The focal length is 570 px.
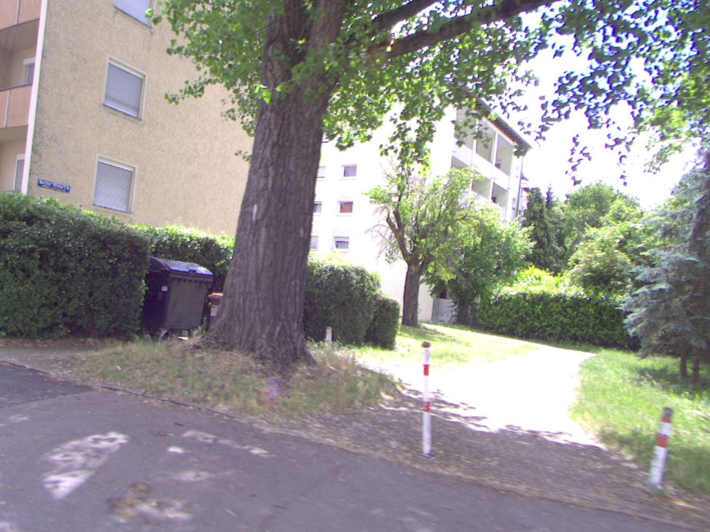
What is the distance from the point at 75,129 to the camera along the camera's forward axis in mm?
14920

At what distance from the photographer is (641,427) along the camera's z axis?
7625 mm

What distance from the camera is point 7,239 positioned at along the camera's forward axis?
291 inches

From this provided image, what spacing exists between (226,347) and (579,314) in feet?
83.2

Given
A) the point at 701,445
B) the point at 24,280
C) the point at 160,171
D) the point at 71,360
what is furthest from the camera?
the point at 160,171

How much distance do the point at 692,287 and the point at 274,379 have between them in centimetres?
1236

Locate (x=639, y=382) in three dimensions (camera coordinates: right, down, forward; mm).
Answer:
(6113, 2457, 13030)

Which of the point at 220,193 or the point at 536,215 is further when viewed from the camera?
the point at 536,215

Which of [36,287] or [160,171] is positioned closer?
[36,287]

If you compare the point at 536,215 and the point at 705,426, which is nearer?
the point at 705,426

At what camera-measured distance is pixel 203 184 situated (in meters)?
19.4

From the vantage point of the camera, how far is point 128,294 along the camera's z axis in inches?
353

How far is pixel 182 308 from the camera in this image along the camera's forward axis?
10.2 meters

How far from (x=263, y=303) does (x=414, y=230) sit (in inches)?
627

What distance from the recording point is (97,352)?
7.71 metres

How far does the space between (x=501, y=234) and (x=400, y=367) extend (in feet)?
80.3

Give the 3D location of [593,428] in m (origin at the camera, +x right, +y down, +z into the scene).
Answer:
(2.97, 1.99, 7.47)

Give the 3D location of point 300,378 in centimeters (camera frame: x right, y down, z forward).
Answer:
(-66, 129, 664)

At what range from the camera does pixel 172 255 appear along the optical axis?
12.2 metres

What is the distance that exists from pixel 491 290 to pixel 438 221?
12.5 metres

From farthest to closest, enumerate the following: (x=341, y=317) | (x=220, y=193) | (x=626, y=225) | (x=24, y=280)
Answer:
(x=626, y=225), (x=220, y=193), (x=341, y=317), (x=24, y=280)

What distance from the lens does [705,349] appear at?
43.7 feet

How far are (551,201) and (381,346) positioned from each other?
41852mm
